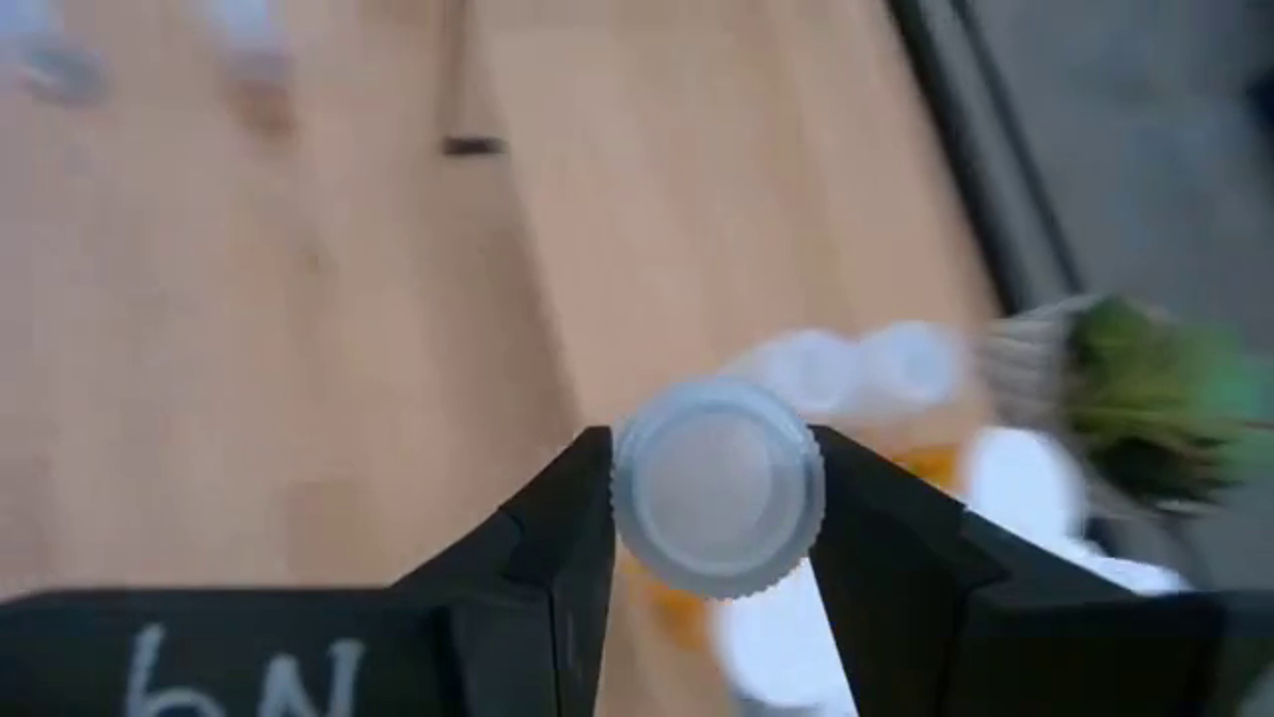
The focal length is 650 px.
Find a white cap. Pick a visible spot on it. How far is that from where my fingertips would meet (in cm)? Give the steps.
Where the fingertips would meet: at (697, 468), depth ≈ 10.9 cm
White cap: at (719, 459), depth ≈ 9.7 cm
Forward = object depth - fingertip depth = 9.7 - 10.9 = -1.2 cm
Right of the fingertips ≈ 0.2 cm
Down from the fingertips ≈ -0.3 cm
Straight-line distance = sqrt(forward^2 + right^2 + down^2) = sqrt((-1.2)^2 + 0.2^2 + (-0.3)^2) = 1.3 cm
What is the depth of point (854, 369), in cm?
22.7
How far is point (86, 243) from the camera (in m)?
0.338
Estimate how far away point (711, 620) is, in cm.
24.1
